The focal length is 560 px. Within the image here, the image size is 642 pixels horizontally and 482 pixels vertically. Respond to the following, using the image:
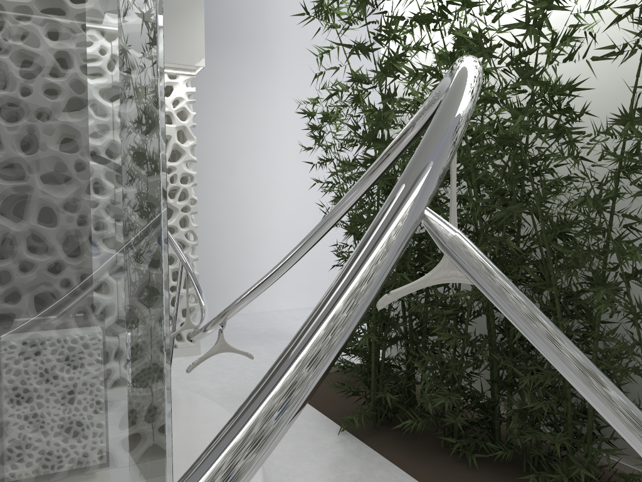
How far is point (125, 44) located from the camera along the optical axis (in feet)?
4.67

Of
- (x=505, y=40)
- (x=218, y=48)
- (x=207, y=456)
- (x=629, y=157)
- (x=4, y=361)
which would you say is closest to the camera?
(x=207, y=456)

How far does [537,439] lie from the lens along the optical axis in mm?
3186

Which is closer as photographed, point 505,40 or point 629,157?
point 629,157

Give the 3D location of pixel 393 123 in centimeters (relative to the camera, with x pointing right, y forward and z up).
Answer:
(56, 429, 90)

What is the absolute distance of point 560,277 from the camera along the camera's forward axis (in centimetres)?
310

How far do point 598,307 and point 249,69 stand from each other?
7.20m

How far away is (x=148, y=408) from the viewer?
1485mm

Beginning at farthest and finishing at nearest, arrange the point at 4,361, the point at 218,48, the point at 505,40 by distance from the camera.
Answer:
the point at 218,48 > the point at 505,40 > the point at 4,361

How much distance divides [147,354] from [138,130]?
591 mm

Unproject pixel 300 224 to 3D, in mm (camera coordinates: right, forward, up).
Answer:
(-340, 9279, 267)

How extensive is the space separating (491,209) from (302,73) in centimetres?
642

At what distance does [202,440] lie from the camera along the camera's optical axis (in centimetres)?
353

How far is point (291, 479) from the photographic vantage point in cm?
331

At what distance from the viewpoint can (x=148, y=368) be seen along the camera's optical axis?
148cm

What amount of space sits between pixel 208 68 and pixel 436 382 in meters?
6.50

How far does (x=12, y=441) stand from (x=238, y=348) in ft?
17.4

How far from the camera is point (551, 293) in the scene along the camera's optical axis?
3.36m

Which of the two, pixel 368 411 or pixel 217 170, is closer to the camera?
pixel 368 411

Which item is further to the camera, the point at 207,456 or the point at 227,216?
the point at 227,216

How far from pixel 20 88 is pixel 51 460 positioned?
91cm

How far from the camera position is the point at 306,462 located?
11.6ft

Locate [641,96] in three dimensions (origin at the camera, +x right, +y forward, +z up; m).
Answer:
(1.91, 3.32, 0.86)
